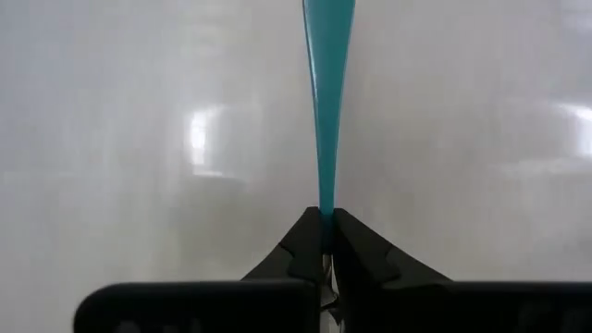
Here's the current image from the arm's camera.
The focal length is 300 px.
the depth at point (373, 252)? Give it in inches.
2.8 in or so.

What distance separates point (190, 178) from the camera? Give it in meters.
The camera is 0.132 m from point (190, 178).

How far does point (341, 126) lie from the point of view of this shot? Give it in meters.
Roughly 0.133 m.

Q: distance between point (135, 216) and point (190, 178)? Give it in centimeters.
3.0 cm or so.

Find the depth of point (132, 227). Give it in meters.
Somewhere near 0.132 m.

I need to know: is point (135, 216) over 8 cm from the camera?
Yes.

